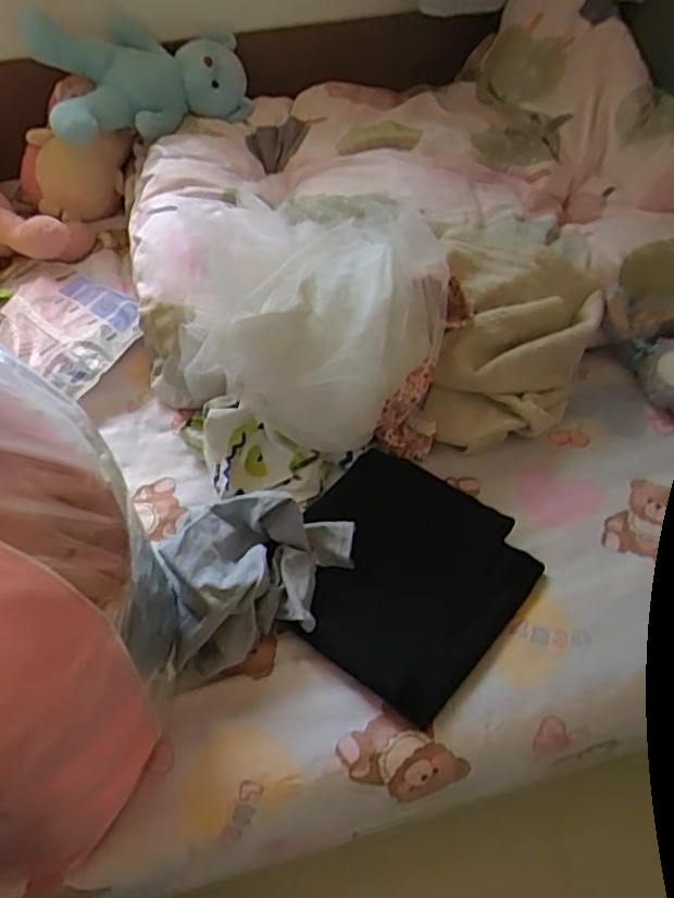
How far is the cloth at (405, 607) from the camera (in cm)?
75.1
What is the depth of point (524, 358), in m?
0.836
